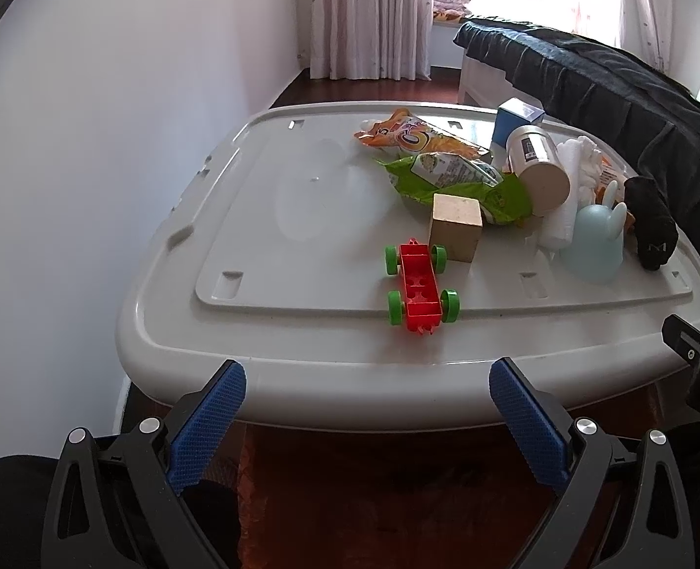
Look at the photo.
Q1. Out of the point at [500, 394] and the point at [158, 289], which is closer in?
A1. The point at [500, 394], by the look of it.

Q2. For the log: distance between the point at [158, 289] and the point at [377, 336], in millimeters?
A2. Estimated: 179 millimetres.

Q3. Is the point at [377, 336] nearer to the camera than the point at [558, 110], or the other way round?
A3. Looks like the point at [377, 336].

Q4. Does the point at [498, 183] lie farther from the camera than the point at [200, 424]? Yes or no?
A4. yes

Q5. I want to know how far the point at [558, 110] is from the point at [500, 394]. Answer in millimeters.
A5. About 759 millimetres apart.

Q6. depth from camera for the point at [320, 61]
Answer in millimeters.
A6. Close to 1591 millimetres.

